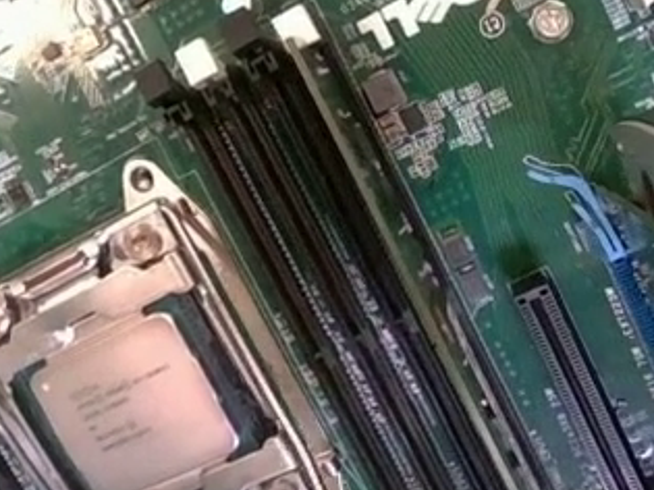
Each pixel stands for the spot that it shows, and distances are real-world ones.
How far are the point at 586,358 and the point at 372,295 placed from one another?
0.155 feet

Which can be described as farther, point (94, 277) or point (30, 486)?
point (30, 486)

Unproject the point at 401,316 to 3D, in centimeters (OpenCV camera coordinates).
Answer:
(1.6, 1.6, 18.2)

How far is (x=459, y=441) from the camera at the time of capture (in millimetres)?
188

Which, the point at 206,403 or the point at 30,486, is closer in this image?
the point at 206,403

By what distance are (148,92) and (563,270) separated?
9.6cm

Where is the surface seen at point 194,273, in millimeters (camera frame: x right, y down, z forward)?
(-30, 6, 185)

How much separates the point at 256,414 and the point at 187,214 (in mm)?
49

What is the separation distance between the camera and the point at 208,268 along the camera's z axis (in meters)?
0.186

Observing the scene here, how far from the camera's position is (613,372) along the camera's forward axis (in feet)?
0.604

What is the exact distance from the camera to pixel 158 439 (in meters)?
0.193

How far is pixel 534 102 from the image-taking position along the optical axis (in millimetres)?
174

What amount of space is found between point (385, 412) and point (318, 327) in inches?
1.01

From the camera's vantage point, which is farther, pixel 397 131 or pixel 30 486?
pixel 30 486

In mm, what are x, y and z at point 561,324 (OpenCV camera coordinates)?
(49, 17, 173)

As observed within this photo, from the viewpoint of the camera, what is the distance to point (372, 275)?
0.180m

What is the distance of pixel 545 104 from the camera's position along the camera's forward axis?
17.4 centimetres

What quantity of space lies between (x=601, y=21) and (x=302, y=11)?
0.200 ft

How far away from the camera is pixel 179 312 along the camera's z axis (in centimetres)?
18.7

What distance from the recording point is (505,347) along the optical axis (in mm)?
185
